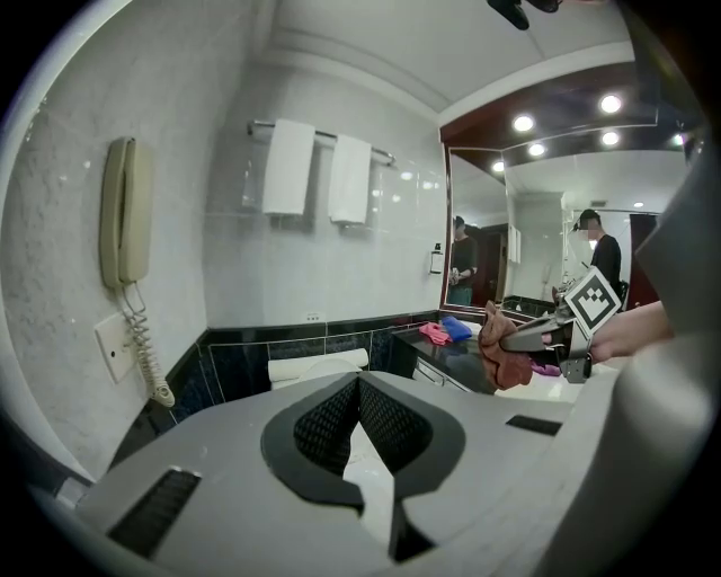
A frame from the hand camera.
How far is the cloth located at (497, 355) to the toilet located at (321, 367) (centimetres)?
That's roughly 46.5 centimetres.
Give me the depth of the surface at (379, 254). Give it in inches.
The camera is 29.3 inches from the surface at (379, 254).
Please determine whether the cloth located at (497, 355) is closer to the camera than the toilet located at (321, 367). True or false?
true
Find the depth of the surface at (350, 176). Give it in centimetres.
Close to 55.1 centimetres.
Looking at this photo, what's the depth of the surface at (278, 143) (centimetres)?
I'd say 43.1 centimetres.
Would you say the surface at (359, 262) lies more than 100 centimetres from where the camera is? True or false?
false
